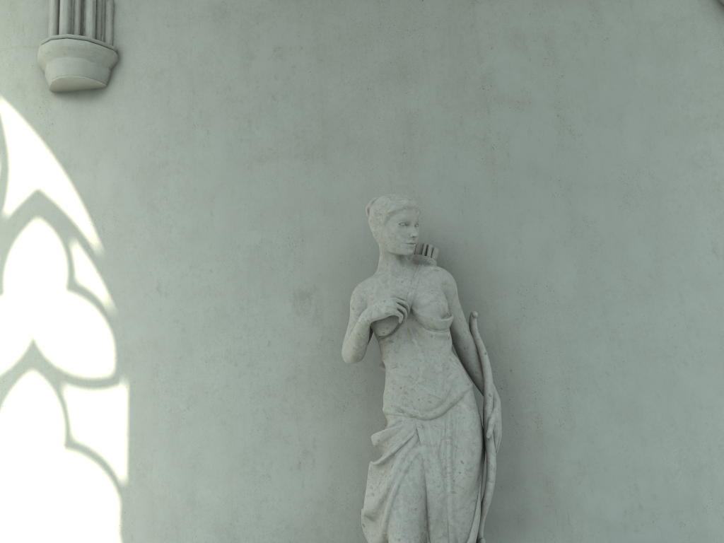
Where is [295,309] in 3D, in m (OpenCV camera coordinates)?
(-0.42, 0.24, 4.01)

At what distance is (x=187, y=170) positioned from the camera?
4.24m

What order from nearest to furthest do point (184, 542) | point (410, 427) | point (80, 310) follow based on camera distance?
point (410, 427) → point (184, 542) → point (80, 310)

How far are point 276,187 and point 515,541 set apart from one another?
2632 mm

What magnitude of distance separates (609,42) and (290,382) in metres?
3.01

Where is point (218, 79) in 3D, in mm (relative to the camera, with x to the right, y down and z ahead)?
(-988, -1325, 4328)

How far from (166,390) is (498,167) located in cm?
256

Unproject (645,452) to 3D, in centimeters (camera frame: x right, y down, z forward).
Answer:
(165, 105, 366)

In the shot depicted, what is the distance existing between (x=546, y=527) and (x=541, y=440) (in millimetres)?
494

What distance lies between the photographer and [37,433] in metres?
4.04

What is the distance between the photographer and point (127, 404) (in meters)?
4.02

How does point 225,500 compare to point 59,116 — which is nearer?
point 225,500

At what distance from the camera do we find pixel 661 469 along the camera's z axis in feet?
11.9

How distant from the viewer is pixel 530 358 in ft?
12.5

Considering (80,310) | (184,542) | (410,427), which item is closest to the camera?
(410,427)

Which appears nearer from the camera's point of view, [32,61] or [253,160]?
[253,160]

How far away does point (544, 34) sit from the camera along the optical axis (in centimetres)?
415

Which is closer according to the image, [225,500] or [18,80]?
[225,500]

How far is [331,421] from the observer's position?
387 centimetres

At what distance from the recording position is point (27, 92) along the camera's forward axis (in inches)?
176

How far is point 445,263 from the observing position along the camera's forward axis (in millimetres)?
3961

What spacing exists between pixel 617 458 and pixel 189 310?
2.78 metres

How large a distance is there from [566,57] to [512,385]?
84.9 inches
